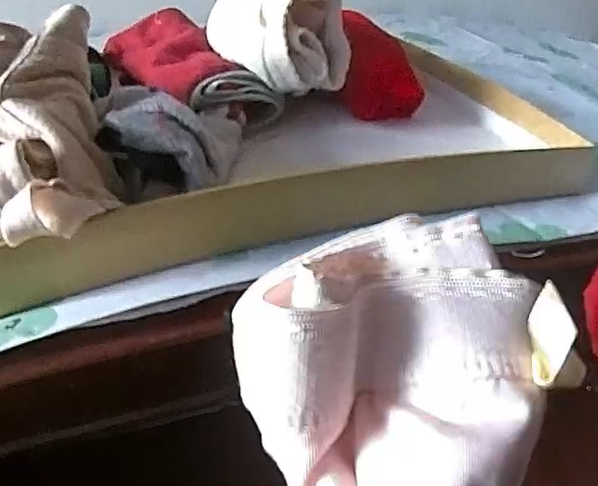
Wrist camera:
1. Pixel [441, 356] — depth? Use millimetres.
Looks like 107 millimetres.
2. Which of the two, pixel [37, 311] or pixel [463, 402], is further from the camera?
Pixel [37, 311] is more distant.
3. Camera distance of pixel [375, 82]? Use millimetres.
Its depth is about 333 millimetres.
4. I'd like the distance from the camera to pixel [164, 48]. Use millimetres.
It's 343 millimetres away.
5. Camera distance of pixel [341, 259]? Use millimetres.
118 millimetres or so.
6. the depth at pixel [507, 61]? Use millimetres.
I'd estimate 543 millimetres.
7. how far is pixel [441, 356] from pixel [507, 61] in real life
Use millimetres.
Somewhere around 526 millimetres.
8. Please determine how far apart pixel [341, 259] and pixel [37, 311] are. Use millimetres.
Around 135 millimetres, point to point.
